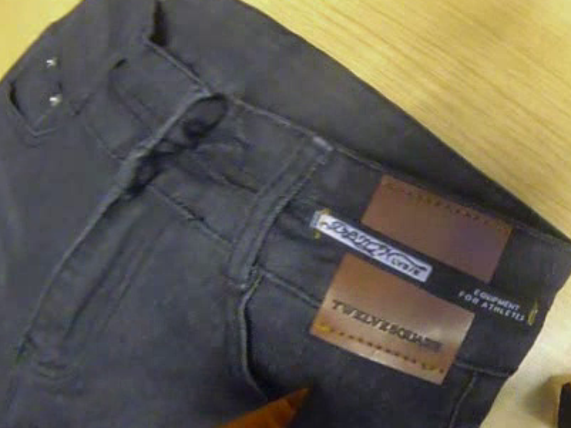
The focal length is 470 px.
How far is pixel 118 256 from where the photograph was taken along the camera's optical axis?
0.662 ft

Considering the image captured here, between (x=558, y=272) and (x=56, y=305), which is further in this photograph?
(x=56, y=305)

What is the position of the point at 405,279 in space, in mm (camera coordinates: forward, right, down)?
(153, 41, 26)

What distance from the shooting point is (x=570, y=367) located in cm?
13.6

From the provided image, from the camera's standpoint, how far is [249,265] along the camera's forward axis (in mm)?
176

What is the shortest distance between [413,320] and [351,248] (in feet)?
0.12

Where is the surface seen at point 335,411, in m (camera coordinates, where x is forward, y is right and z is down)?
(0.156, 0.014, 0.083)

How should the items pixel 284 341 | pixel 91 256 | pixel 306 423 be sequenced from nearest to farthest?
1. pixel 306 423
2. pixel 284 341
3. pixel 91 256

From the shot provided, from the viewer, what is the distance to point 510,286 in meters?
0.14

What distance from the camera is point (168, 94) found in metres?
0.21

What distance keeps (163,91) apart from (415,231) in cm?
14.3

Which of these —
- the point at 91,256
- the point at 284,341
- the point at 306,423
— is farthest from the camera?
the point at 91,256

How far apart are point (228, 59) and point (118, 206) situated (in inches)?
3.68

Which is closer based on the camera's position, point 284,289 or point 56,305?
point 284,289

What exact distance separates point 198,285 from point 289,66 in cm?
11.5

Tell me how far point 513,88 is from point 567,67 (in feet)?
0.10

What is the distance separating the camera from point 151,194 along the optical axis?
0.663 ft

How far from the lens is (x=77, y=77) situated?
0.24 metres

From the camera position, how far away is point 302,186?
0.576 ft

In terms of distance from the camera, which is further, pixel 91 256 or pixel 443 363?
pixel 91 256

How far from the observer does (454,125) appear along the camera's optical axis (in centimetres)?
16.8

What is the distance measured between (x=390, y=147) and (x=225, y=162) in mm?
70

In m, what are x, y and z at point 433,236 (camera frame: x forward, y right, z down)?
(0.154, 0.052, 0.009)
